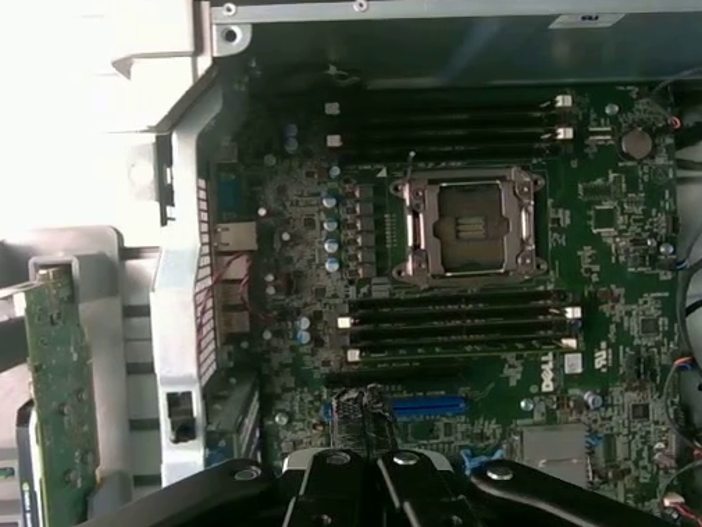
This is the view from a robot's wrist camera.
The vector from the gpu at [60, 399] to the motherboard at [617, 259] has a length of 14.3 inches.
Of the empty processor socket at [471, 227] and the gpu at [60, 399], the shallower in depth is the gpu.
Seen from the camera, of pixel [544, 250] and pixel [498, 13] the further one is pixel [544, 250].
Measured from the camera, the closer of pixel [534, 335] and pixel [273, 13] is pixel [273, 13].
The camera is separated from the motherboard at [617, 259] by 14.6 inches.
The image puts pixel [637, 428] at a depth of 14.9 inches.
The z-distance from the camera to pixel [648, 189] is 14.5 inches.
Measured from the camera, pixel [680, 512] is 14.7 inches away.
